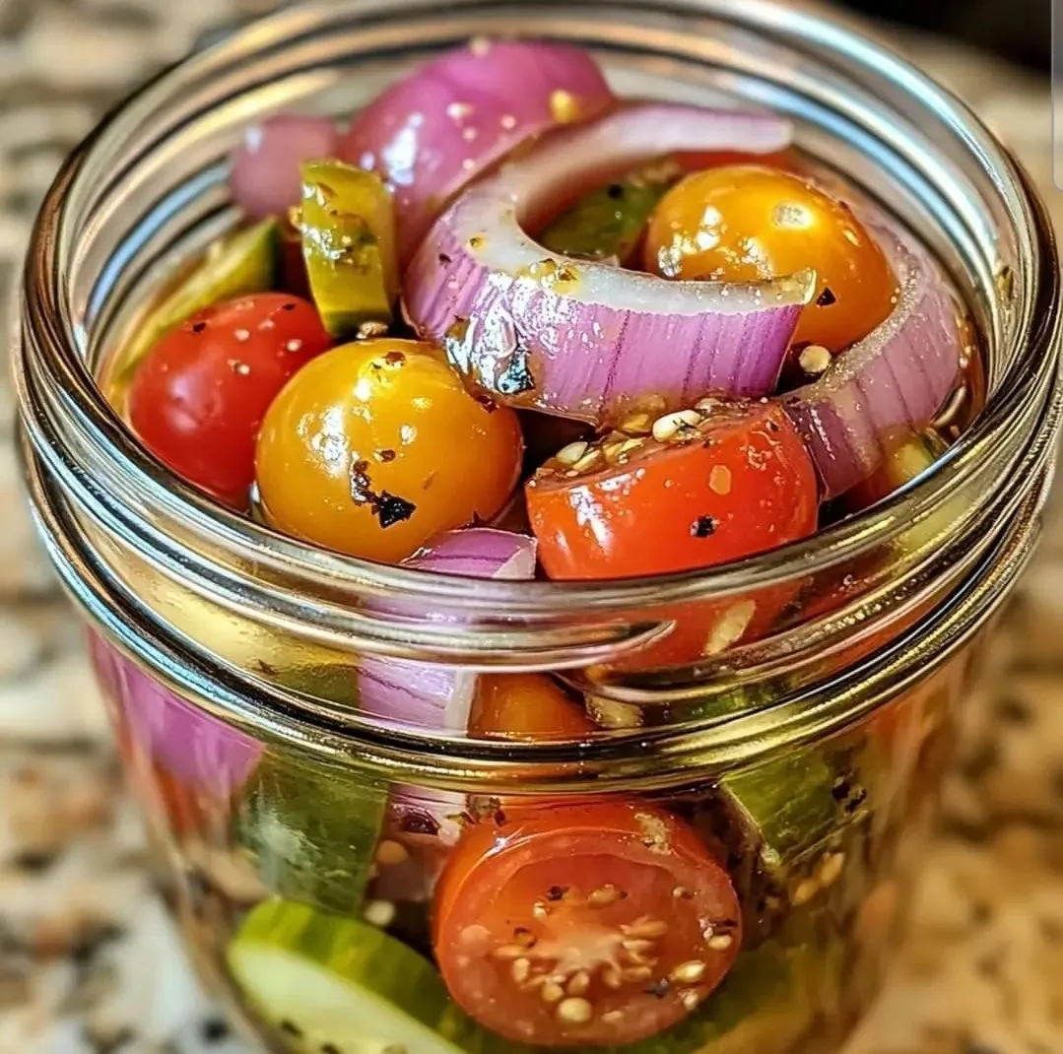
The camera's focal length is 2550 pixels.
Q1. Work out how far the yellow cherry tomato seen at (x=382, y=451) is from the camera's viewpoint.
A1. Roughly 21.4 centimetres.

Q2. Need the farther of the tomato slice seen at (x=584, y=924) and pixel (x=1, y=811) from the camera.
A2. Pixel (x=1, y=811).

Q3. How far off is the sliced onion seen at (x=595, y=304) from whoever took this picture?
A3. Roughly 21.7 centimetres.

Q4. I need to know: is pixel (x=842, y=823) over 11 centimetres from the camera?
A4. Yes.

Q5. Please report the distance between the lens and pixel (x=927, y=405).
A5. Roughly 22.5 centimetres.

